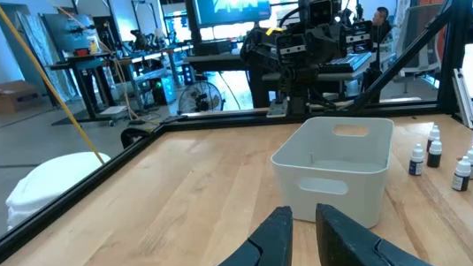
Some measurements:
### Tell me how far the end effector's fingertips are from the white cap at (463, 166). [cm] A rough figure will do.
37 cm.

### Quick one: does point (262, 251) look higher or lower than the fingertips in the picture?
Lower.

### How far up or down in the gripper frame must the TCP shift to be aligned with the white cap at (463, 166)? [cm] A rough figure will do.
8 cm down.

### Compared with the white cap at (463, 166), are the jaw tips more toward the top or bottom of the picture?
Bottom.

